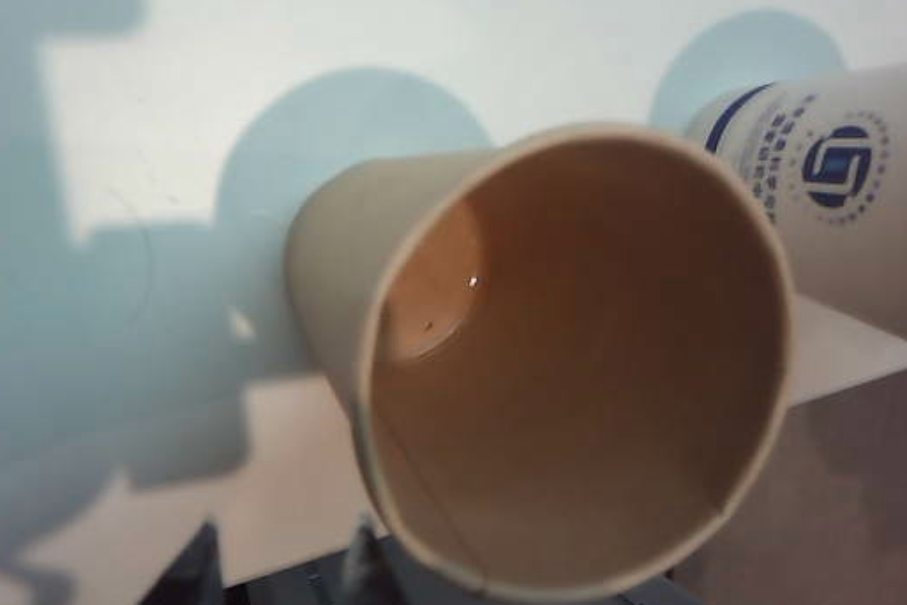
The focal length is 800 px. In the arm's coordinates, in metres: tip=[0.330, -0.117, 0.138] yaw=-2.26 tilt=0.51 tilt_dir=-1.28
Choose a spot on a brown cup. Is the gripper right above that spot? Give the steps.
Brown cup: pixel (579, 360)
Spot straight below the gripper: (198, 353)
Gap right in the image ≈ 0.079 m
Gap up in the image ≈ 0.004 m
Image right, in the arm's axes = (cos(yaw), sin(yaw)) = (cos(-2.26), sin(-2.26)) = (-0.636, -0.772)
Image up, in the arm's axes = (-sin(yaw), cos(yaw)) = (0.772, -0.636)
Move = gap right × image right + gap up × image up = 0.079 × (-0.636, -0.772) + 0.004 × (0.772, -0.636) = (-0.047, -0.064) m
Target = tip + move = (0.330, -0.117) + (-0.047, -0.064) = (0.283, -0.181) m
Length of the move = √((-0.047)² + (-0.064)²) = 0.079 m
Lined up (within 0.02 m)? 0.079 ≥ 0.02, so no
